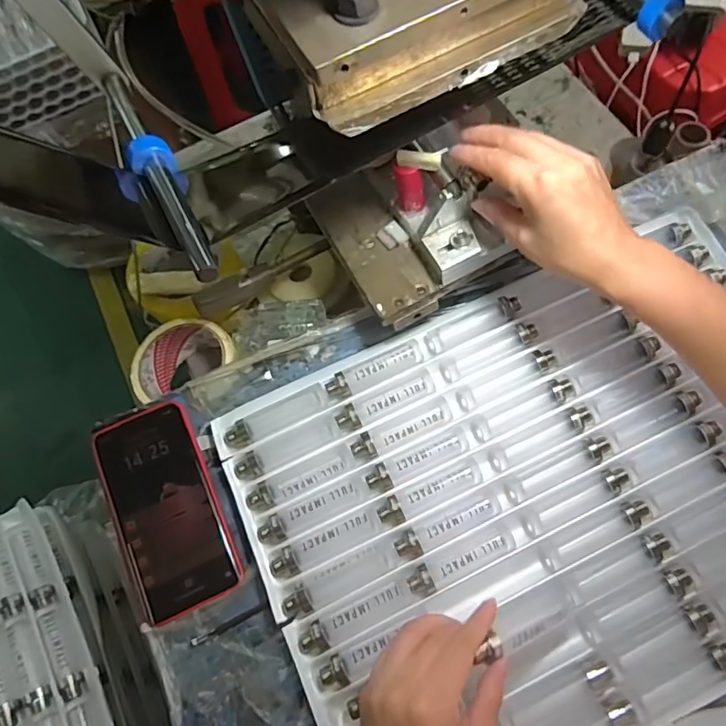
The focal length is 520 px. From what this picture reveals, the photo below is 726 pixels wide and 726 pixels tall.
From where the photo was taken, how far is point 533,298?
1.413 feet

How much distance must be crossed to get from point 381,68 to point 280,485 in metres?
0.290

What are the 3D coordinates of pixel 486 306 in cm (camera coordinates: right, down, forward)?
(10.7, -4.7, 43.7)

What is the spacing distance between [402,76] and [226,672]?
16.54 inches

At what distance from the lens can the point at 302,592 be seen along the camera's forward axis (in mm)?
372

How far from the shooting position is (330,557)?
381 mm

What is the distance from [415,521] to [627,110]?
2.552ft

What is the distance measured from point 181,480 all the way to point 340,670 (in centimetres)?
19.0

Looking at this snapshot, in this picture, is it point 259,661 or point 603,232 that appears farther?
point 259,661

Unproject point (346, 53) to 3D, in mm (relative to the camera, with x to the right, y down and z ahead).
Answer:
(-7, -153, 268)

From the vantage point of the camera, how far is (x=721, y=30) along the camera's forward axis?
0.792 metres

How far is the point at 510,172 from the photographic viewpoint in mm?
315

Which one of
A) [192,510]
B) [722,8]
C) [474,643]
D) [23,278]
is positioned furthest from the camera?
[23,278]

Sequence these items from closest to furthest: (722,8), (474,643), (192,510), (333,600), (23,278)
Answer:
(474,643) → (333,600) → (192,510) → (722,8) → (23,278)

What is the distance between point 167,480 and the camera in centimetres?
42.5

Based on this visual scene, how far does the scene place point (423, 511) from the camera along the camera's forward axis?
38.6cm

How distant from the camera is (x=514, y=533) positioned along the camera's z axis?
38.5 cm

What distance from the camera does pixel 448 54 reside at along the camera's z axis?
0.305 meters

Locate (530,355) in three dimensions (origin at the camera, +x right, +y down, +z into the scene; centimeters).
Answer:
(14.0, -0.5, 41.6)

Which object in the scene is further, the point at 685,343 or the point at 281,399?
the point at 281,399

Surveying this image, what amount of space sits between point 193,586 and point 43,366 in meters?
1.258

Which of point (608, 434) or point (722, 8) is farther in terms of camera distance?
point (722, 8)

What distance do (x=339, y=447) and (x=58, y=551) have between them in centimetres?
34.9
